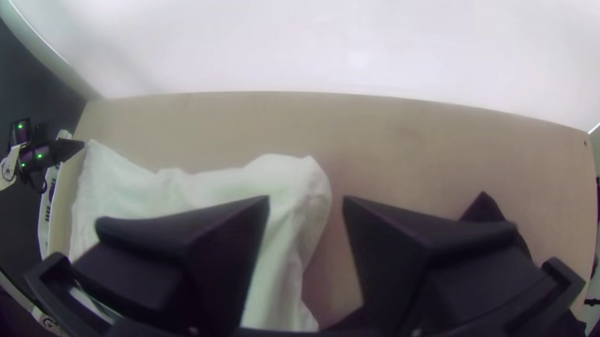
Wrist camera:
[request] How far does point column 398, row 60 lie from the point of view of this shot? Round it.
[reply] Approx. 28 cm
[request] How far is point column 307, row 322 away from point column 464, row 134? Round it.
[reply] Approx. 23 cm
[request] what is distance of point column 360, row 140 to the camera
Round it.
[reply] Approx. 21 cm
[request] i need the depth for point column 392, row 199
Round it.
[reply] Approx. 19 cm
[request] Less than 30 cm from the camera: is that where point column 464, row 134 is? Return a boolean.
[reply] True
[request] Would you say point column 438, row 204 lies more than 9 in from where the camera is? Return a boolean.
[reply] False
